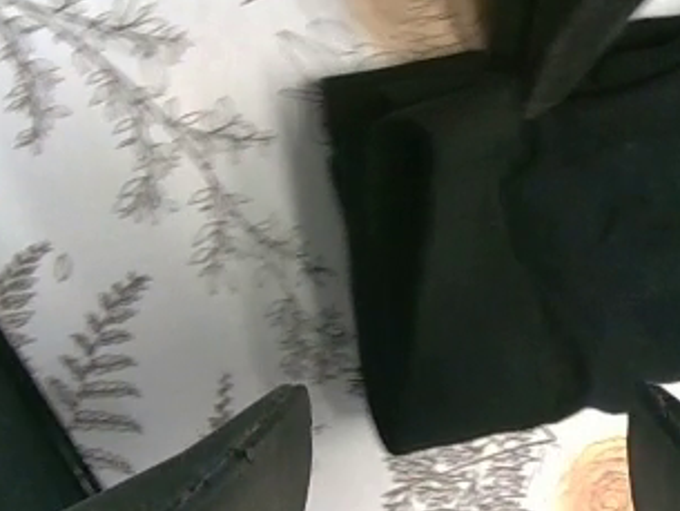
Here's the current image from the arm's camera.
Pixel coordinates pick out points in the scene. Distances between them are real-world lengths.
est. distance point (284, 264) to point (270, 248) - 0.5 centimetres.
foreground pick, point (288, 429) vs point (496, 380) - Point (288, 429).
point (391, 224) depth - 18.2 centimetres.
point (284, 264) depth - 20.1 centimetres.
range to point (574, 362) - 19.2 centimetres.
point (270, 248) observed depth - 20.0 centimetres.
line length point (496, 380) to point (391, 224) - 4.1 centimetres.
